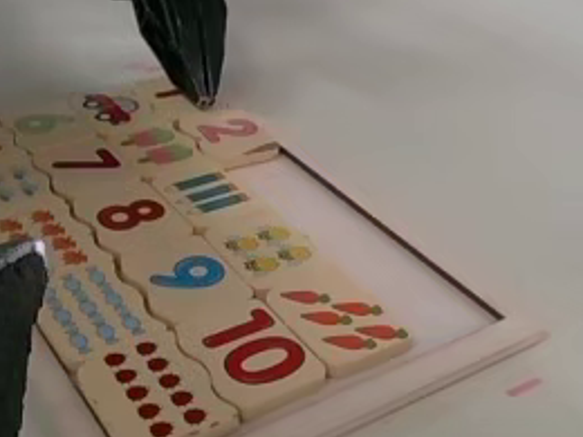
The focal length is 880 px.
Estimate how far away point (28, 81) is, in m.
0.37
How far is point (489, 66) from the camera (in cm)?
40.0
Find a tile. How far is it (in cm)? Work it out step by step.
Location: (153, 397)
Opposite edges: (105, 432), (200, 368)
Span in pixels = sqrt((200 - 105)^2 + (432 - 368)^2) = 115 px
Physical span: about 2.8 cm
Distance = focal length * physical span / span in pixels = 880 * 2.8 / 115 = 21.4 cm
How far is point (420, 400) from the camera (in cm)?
21.7
